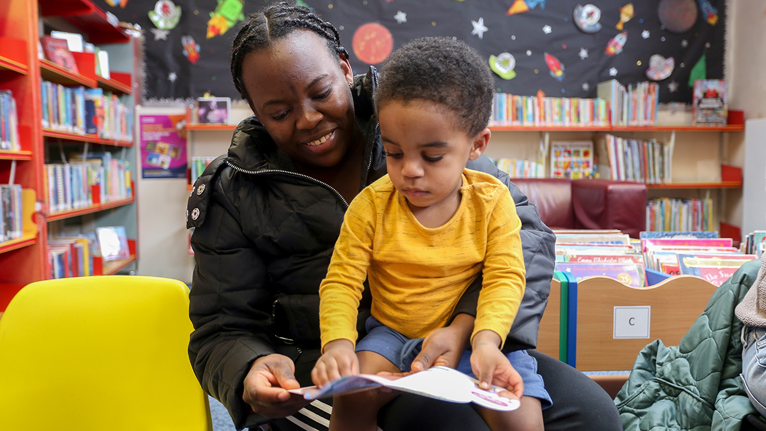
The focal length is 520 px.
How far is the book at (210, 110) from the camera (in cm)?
415.6
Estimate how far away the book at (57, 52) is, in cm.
306.8
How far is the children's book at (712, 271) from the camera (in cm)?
177.5
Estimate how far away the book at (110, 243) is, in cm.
404.3
